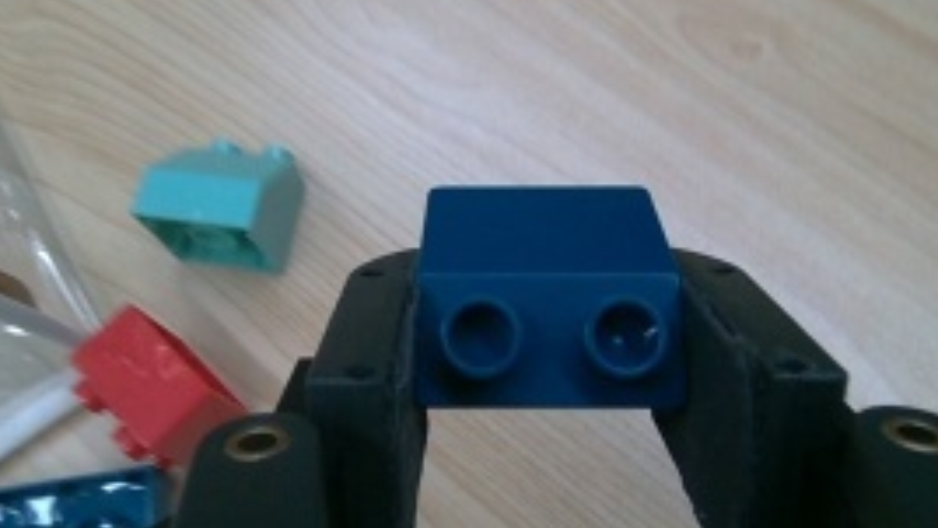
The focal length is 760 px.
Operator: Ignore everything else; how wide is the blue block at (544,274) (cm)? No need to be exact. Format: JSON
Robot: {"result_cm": 3}
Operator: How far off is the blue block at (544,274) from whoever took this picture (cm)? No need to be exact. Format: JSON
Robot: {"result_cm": 9}
